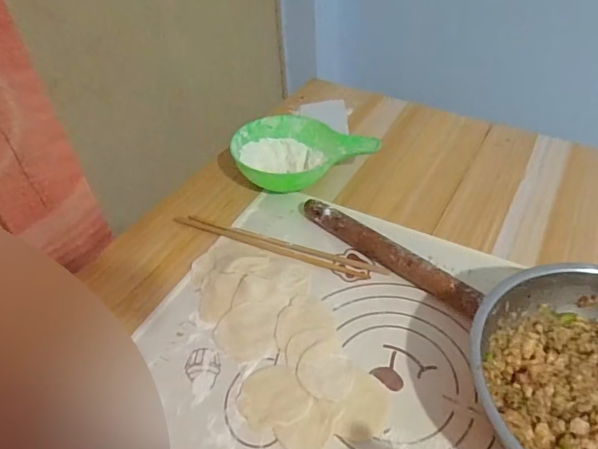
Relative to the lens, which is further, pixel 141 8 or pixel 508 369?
pixel 141 8

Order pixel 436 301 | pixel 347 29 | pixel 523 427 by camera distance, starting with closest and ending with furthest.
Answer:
pixel 523 427 < pixel 436 301 < pixel 347 29

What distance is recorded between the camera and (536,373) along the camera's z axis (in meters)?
0.421

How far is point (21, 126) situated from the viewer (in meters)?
0.521

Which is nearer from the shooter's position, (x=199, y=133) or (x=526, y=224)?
(x=526, y=224)

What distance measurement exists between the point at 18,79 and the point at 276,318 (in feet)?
1.204

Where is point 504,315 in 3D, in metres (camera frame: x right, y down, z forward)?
(0.202, 0.089, 0.448)

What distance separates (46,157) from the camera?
1.837ft

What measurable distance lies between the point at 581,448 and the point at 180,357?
0.374 meters

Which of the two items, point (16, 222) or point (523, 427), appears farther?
point (16, 222)

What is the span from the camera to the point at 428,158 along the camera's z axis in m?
0.701

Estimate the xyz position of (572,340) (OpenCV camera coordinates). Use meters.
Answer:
(0.262, 0.111, 0.437)

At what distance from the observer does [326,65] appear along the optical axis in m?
1.236

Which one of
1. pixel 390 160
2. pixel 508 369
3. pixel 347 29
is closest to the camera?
pixel 508 369

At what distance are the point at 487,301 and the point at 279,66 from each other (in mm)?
972

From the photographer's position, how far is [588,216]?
1.977 ft

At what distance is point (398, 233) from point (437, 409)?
216mm

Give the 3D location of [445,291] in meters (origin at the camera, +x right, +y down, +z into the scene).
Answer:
(0.158, 0.072, 0.495)

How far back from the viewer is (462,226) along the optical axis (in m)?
0.599

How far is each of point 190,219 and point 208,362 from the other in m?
0.215

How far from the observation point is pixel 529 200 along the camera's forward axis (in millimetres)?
626

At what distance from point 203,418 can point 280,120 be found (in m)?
0.425

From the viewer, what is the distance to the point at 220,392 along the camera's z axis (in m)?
0.452
